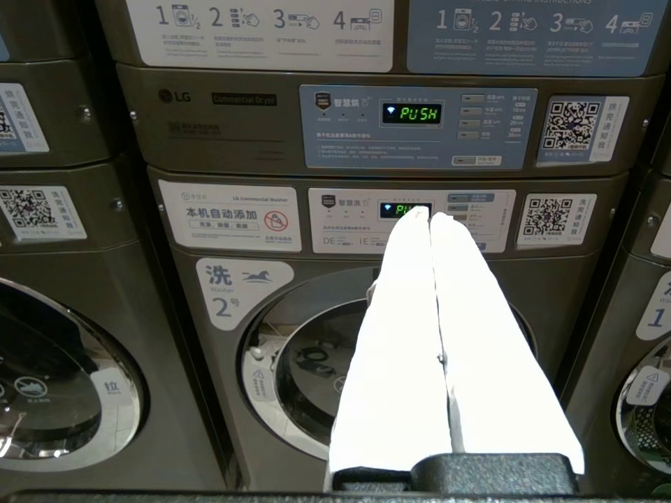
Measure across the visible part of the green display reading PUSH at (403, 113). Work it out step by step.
Real size ≈ 7.1 cm
Endpoints: (382, 113), (441, 114)
Size in pixels = sqrt((441 - 382)^2 + (114 - 113)^2) = 59 px
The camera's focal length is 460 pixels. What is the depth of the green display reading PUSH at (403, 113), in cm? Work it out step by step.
Depth = focal length * real size / size in pixels = 460 * 7.1 / 59 = 55.4 cm
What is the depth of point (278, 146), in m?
0.57
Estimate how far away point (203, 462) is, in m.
1.05
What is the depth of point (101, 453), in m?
0.94
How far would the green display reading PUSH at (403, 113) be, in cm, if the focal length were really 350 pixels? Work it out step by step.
Depth = focal length * real size / size in pixels = 350 * 7.1 / 59 = 42.1 cm
